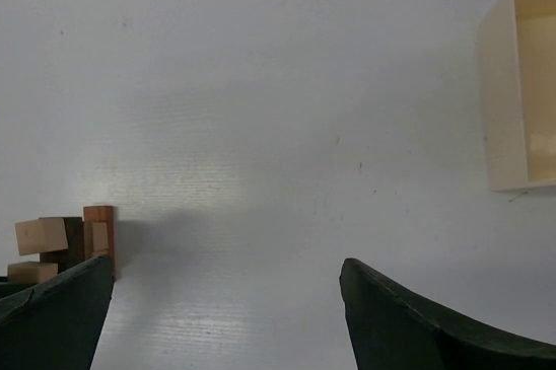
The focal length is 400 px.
I need to move sideways to line up with the tan cube at (43, 234), and the move is 0.167 meters left.
To line up with the pale wooden box at (518, 69), the gripper must shift right.
Moving straight along its axis, the tool tip reaches the level of the tan cube at (43, 234) after 0.127 meters.
